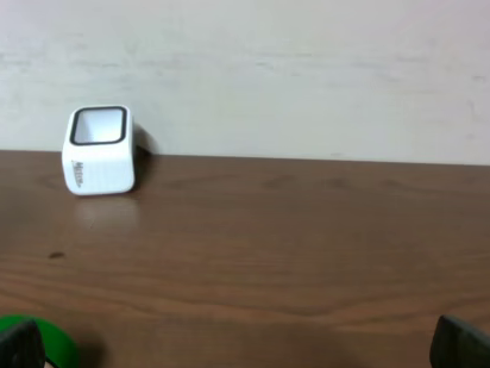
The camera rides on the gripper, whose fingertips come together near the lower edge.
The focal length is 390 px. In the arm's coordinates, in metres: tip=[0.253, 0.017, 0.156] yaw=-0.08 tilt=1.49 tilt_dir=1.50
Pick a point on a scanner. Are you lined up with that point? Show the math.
Scanner: pixel (102, 150)
Where the gripper would land if lowered vertically: below the picture
Offset right in the picture: about -0.169 m
Offset up in the picture: about 0.393 m
Picture right, in the arm's axes = (cos(yaw), sin(yaw)) = (cos(-0.08), sin(-0.08)) = (0.997, -0.080)
Picture up, in the arm's axes = (-sin(yaw), cos(yaw)) = (0.080, 0.997)
Move = offset right * picture right + offset up * picture up = -0.169 * (0.997, -0.080) + 0.393 * (0.080, 0.997) = (-0.137, 0.405) m
Goal = tip + move = (0.253, 0.017) + (-0.137, 0.405) = (0.116, 0.422) m
Distance to move = sqrt((-0.137)^2 + 0.405^2) = 0.428 m
Lined up (within 0.02 m)? 0.428 >= 0.02, so no
